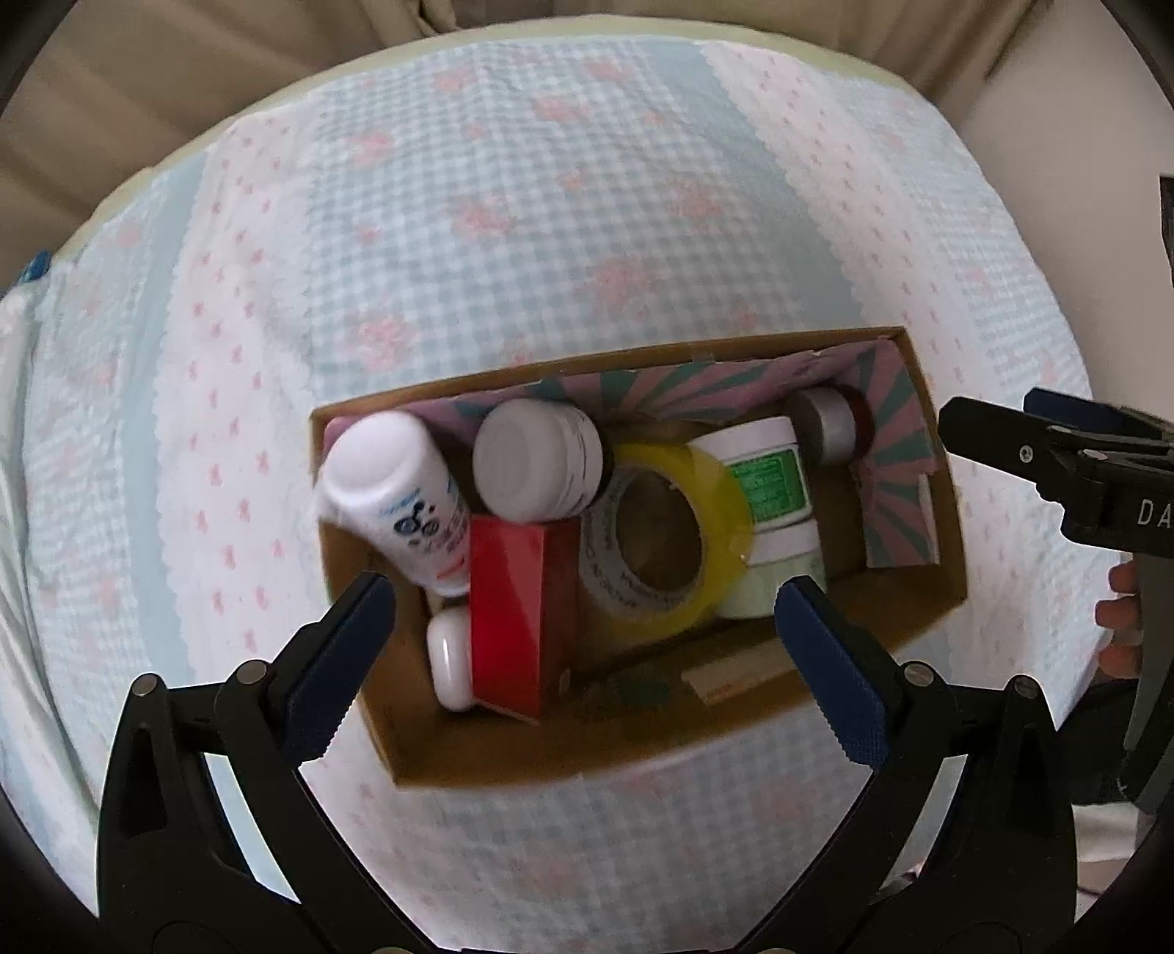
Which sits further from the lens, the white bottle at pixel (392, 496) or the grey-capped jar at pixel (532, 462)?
grey-capped jar

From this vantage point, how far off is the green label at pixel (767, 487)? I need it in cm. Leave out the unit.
21.7

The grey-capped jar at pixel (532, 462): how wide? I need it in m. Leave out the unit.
0.060

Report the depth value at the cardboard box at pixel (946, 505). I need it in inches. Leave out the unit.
7.7

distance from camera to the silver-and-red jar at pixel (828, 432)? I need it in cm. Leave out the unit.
24.1

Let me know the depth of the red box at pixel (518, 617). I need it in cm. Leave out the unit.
20.1

